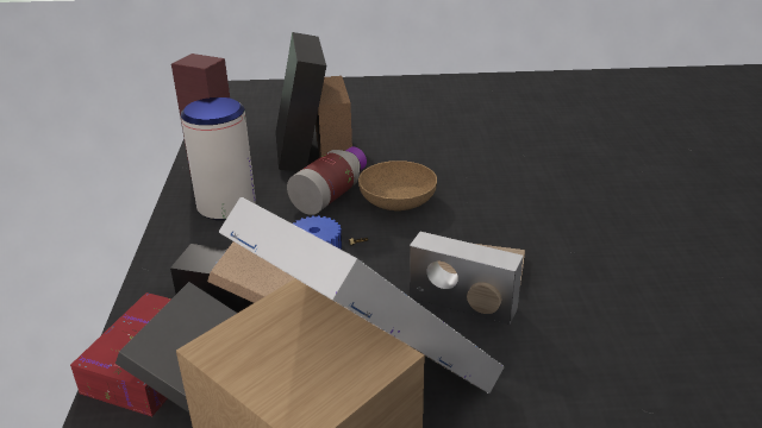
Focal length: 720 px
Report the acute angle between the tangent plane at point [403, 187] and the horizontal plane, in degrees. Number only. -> 1
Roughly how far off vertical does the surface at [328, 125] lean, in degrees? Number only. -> 0
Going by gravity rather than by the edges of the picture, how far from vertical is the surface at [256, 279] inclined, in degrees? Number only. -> 69
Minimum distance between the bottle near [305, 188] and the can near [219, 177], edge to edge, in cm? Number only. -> 3.8
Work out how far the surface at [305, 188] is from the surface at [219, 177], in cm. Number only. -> 9.2
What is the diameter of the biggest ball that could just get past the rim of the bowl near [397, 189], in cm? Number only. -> 8.5
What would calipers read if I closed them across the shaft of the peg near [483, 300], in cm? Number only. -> 3.0
